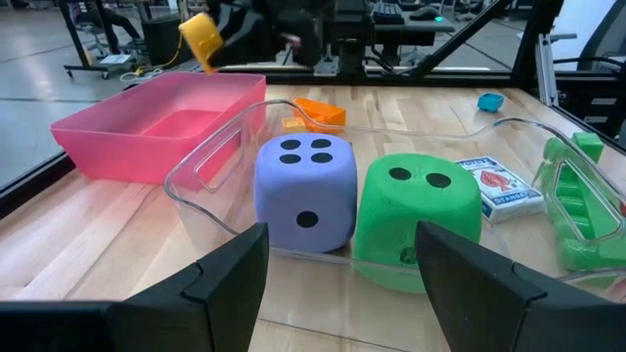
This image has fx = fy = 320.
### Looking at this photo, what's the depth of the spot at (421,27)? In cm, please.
108.2 centimeters

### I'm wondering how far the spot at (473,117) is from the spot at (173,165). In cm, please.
48.4 centimeters

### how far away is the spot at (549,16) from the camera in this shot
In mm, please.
606 millimeters

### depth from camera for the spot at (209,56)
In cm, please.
32.6 centimeters

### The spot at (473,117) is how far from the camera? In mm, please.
548 millimeters

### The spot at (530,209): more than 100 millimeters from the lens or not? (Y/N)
Y

